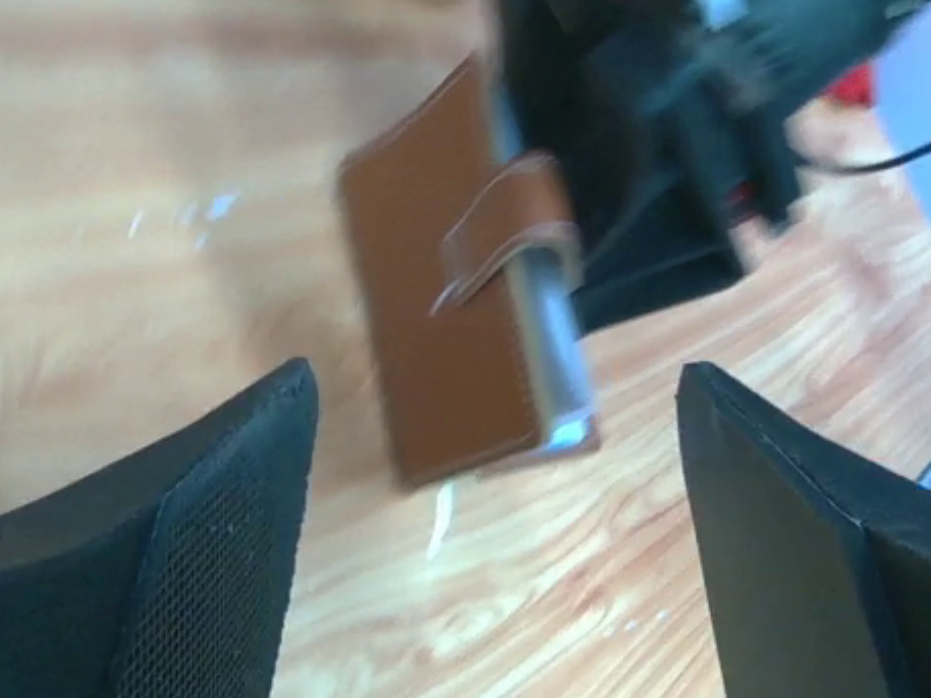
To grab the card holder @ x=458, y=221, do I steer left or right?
Left
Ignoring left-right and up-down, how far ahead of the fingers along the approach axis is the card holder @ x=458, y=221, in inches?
3.2 in
